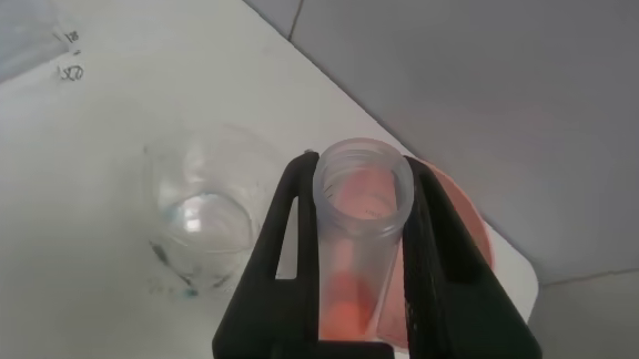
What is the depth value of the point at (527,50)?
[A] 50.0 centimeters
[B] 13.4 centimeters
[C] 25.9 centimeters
C
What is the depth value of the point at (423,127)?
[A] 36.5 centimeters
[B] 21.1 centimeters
A
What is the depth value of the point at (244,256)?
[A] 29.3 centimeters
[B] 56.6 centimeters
A
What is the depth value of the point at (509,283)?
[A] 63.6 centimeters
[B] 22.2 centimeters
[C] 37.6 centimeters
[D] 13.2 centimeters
C
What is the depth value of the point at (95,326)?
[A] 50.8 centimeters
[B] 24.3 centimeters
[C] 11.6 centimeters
B
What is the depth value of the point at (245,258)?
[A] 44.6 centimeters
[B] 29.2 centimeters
B
